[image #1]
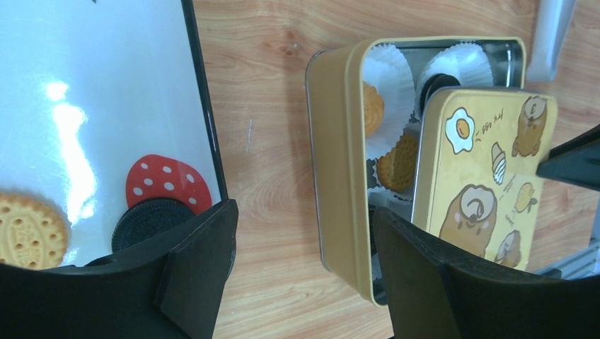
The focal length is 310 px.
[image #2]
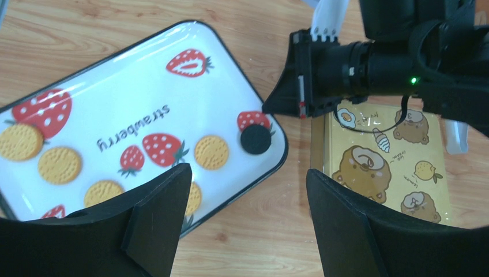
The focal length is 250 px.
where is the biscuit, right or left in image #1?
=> right
